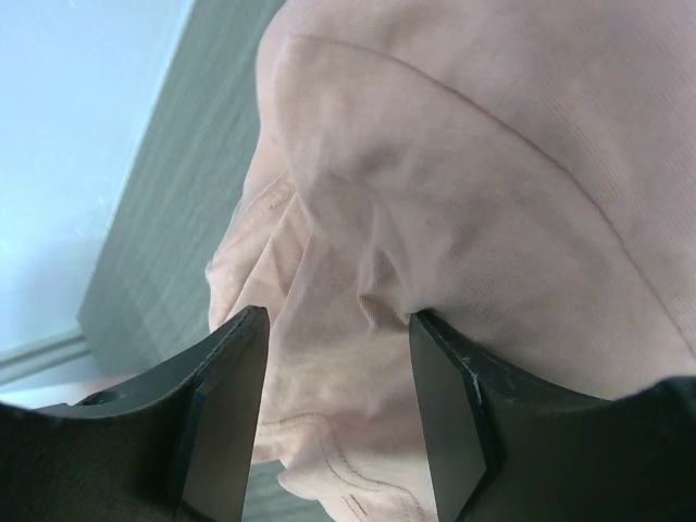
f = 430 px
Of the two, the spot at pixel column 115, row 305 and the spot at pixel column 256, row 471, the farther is the spot at pixel column 115, row 305.
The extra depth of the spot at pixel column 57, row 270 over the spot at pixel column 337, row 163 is 0.231 m.
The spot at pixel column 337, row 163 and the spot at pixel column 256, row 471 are 0.223 m apart.
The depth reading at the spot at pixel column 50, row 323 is 0.456 m.
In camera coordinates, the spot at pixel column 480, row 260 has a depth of 0.118 m.
